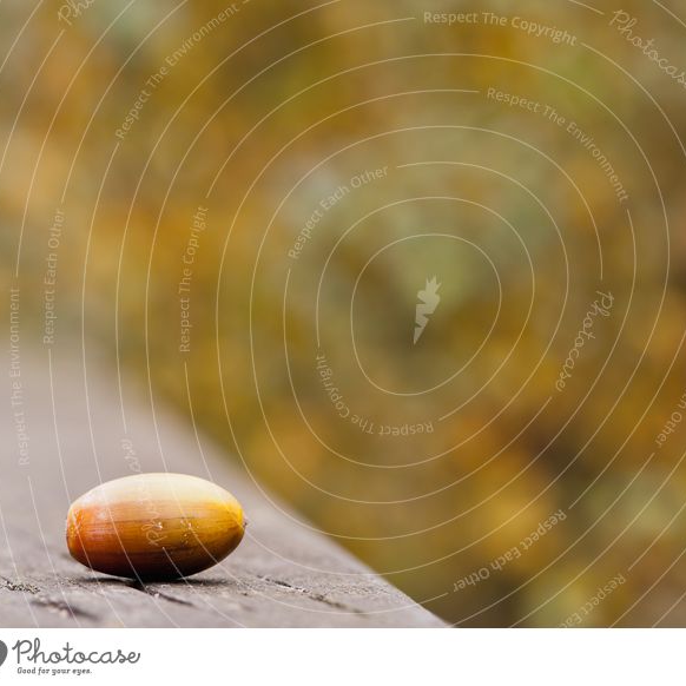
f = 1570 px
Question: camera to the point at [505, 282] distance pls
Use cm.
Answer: Approximately 31.1cm.

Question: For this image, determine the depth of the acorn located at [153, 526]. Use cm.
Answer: Approximately 23.8cm.

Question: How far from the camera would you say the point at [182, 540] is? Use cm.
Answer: Approximately 23.8cm.

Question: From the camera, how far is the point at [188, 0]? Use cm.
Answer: Approximately 31.0cm.

